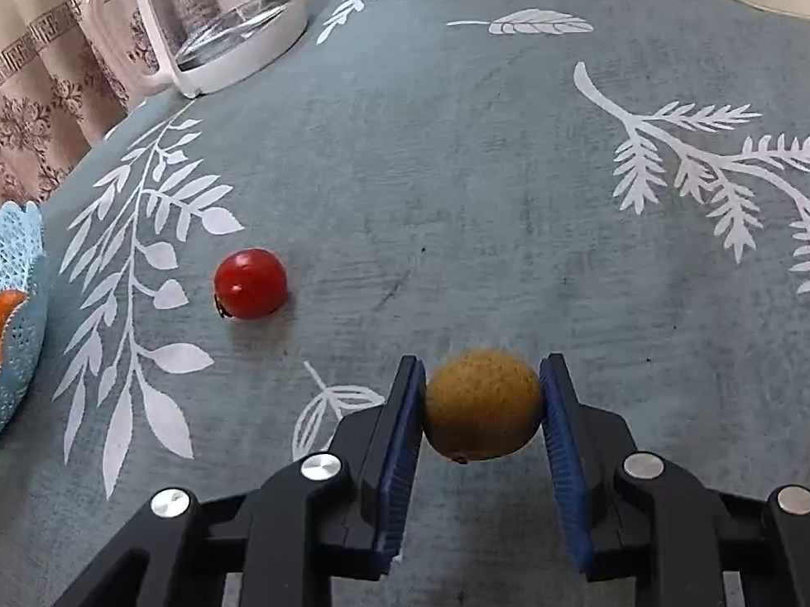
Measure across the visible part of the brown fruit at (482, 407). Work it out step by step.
Physical span ≈ 2.4 cm
Edges: (474, 350), (489, 458)
Span in pixels = sqrt((489 - 474)^2 + (458 - 350)^2) = 109 px
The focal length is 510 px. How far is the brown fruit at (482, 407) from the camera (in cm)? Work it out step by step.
Depth = focal length * physical span / span in pixels = 510 * 2.4 / 109 = 11.2 cm
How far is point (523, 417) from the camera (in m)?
0.105
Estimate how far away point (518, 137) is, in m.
0.226
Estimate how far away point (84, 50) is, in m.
0.587
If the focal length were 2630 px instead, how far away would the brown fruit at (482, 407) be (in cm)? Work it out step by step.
Depth = focal length * physical span / span in pixels = 2630 * 2.4 / 109 = 57.9 cm
